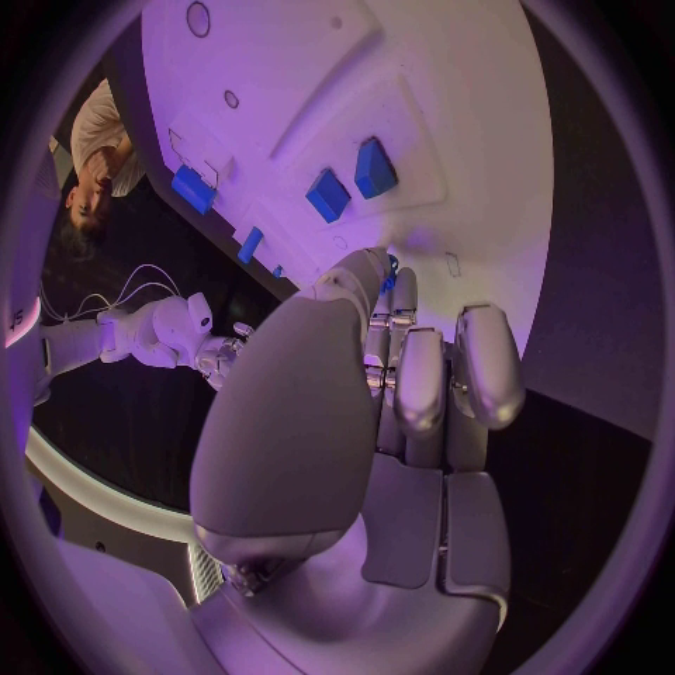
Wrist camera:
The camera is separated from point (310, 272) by 26.7 cm.
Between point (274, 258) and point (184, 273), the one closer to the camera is point (274, 258).
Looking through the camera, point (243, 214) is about 22.8 cm away.
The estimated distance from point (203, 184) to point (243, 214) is 6.8 cm.
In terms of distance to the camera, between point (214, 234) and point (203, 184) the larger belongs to point (214, 234).
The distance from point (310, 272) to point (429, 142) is 22.2 cm.
